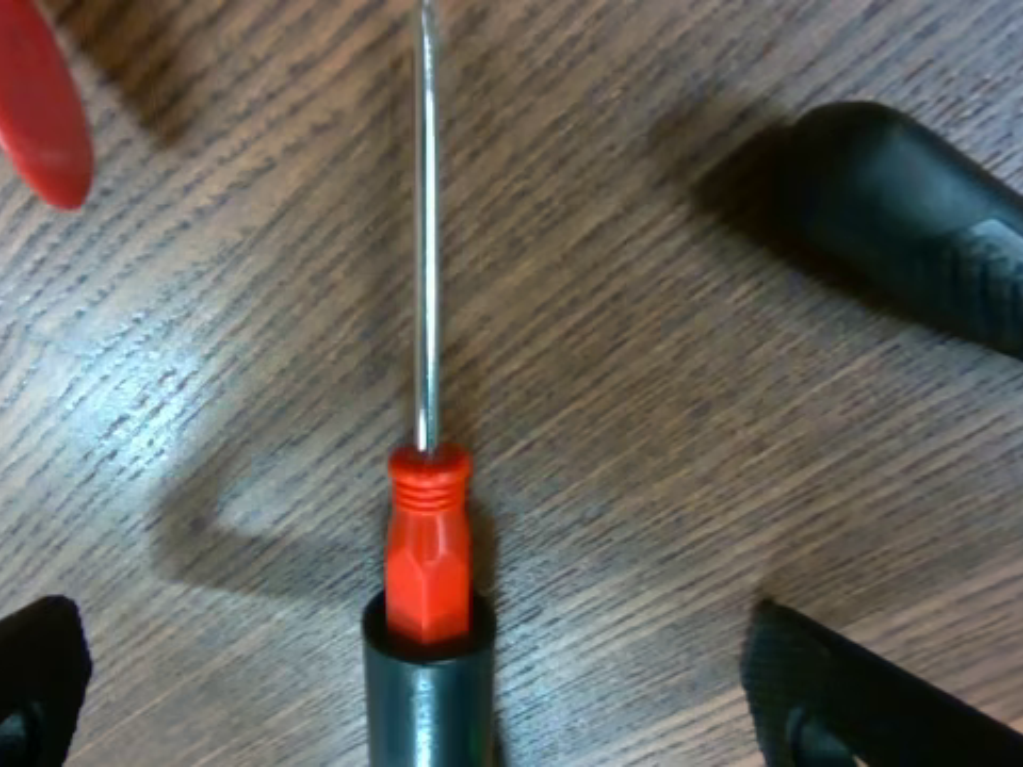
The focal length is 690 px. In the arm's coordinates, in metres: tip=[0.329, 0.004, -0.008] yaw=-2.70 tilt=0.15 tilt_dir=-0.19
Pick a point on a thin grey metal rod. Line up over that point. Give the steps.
Thin grey metal rod: at (425, 39)
Spot straight below the gripper: (414, 635)
Error right in the image ≈ 0.000 m
Error up in the image ≈ 0.075 m
Image right, in the arm's axes = (cos(yaw), sin(yaw)) = (cos(-2.70), sin(-2.70)) = (-0.904, -0.427)
Image up, in the arm's axes = (-sin(yaw), cos(yaw)) = (0.427, -0.904)
Move = error right × image right + error up × image up = 0.000 × (-0.904, -0.427) + 0.075 × (0.427, -0.904) = (0.032, -0.068) m
New position = tip + move = (0.329, 0.004) + (0.032, -0.068) = (0.361, -0.064) m
Length of the move = √(0.032² + (-0.068)²) = 0.075 m
Lined up before moving (within 0.02 m)? 0.075 ≥ 0.02, so no
